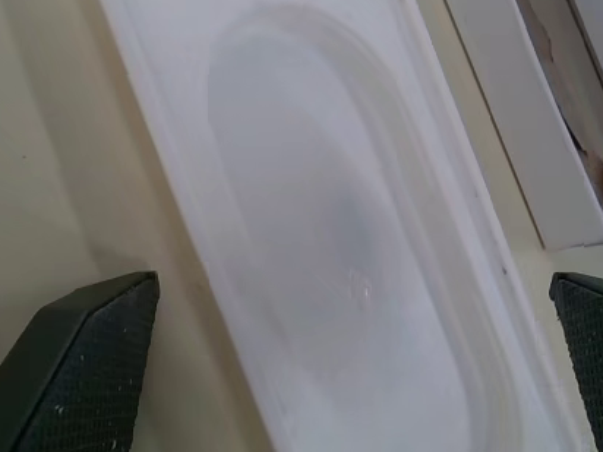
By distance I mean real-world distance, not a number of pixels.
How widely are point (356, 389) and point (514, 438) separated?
2.25 inches

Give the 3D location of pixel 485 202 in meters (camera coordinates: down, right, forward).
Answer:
(-0.007, 0.055, 0.172)

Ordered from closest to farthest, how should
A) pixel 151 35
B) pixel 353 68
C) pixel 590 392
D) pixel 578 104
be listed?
pixel 590 392 < pixel 151 35 < pixel 353 68 < pixel 578 104

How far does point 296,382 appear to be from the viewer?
0.373 feet

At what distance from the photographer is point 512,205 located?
0.189 m

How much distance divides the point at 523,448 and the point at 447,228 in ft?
0.204

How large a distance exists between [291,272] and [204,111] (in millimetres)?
38

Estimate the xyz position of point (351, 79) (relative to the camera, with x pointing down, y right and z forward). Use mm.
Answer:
(-38, 13, 151)

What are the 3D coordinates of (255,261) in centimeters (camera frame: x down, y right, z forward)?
(0.7, -0.9, 11.6)

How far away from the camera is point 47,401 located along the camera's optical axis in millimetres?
61

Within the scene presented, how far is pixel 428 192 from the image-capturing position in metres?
0.156

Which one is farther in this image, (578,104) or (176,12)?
(578,104)

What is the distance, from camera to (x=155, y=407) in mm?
99

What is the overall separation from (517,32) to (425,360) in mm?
111

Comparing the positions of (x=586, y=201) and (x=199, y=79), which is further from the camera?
(x=586, y=201)

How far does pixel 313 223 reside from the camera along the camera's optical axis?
130mm

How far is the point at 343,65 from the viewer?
0.493 ft

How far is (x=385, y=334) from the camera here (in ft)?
0.442

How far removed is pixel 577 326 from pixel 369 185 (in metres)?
0.065

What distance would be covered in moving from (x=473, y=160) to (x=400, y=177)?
0.034 m

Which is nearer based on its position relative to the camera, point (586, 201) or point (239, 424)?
point (239, 424)

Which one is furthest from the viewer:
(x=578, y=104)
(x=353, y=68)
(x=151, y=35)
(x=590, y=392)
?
(x=578, y=104)

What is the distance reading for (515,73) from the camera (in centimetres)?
18.9
